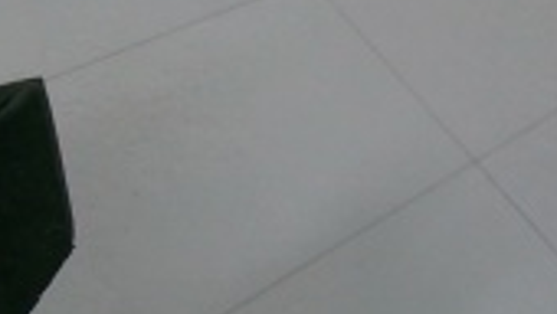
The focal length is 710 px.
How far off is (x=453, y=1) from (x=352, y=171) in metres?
0.09

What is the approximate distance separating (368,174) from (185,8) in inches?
3.42

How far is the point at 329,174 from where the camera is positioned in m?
0.21

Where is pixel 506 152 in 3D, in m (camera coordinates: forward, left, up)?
(0.223, -0.074, 0.002)

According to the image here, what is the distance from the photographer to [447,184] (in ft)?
0.70

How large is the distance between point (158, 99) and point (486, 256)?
0.360ft

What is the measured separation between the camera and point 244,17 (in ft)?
0.81

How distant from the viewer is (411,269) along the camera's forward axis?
19.8cm

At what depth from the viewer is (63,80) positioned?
225mm

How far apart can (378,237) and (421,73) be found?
66mm

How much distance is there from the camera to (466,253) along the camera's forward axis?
20.2cm

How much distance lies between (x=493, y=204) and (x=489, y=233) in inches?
0.42

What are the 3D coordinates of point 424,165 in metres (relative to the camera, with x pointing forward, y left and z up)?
(0.218, -0.046, -0.003)

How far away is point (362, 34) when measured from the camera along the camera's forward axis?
24.7 centimetres

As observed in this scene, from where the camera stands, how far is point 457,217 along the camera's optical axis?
20.8 centimetres

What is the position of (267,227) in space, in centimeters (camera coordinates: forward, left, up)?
(20.2, 0.2, -2.0)

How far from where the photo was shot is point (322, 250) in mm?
199
